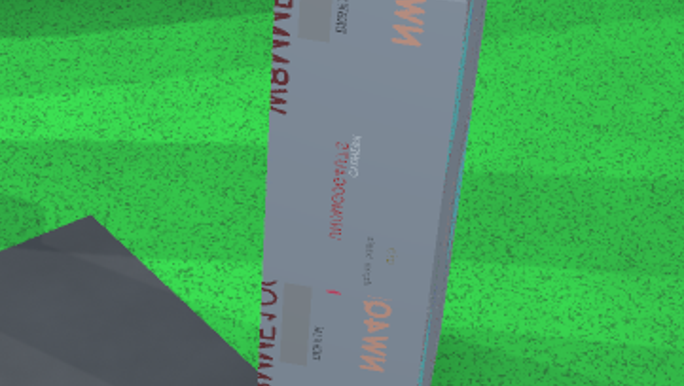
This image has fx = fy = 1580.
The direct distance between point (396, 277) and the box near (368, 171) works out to four centimetres.
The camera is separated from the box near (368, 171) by fifty-two centimetres.
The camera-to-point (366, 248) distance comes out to fifty-four centimetres.
